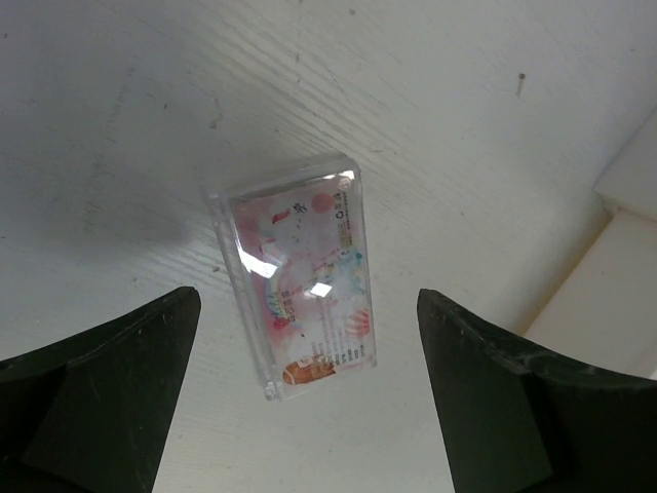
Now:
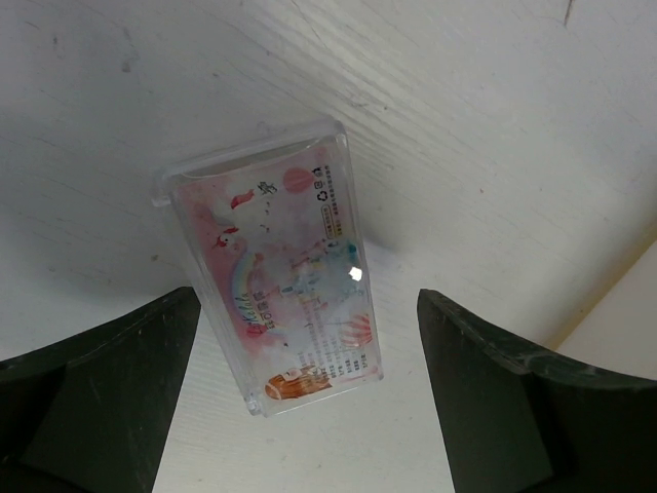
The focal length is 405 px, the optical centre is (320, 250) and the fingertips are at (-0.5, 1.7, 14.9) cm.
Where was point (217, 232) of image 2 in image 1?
[259, 242]
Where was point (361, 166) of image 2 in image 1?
[375, 196]
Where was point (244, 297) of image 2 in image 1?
[274, 295]
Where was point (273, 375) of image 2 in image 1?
[290, 362]
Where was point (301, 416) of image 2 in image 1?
[309, 399]
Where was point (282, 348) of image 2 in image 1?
[300, 338]
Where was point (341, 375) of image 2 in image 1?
[343, 362]
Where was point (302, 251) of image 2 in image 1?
[321, 257]
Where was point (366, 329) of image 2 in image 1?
[366, 322]
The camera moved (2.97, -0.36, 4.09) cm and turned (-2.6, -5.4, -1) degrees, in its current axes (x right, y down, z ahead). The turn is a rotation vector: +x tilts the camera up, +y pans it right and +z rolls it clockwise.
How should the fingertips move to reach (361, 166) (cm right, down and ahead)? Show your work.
Match in image 1: (375, 196)
Lens distortion: small
With the camera's turn undone = (375, 196) rotated by (2.6, 5.4, 1) degrees = (416, 177)
Disparity in x = 416 - 361 = 55 px
Pixels from centre = 416 - 320 = 96 px
Depth = (focal length × move right - pixels from centre × move ahead) / disparity = (405 × 2.97 - 96 × 4.09) / 55 = (1202.85 - 392.64) / 55 = 810.21 / 55 = 14.7 cm
Right of the camera = (x - centre x) × depth / focal length = (361 - 320) × 14.7 / 405 = 1.5 cm
Down from the camera = (y - centre y) × depth / focal length = (166 - 250) × 14.7 / 405 = -3.0 cm
Offset = (right, down, depth) - fingertips = (1.5, -3.0, 14.7) - (-0.5, 1.7, 14.9) = (2.0, -4.7, -0.2) cm
Between the fingers? no
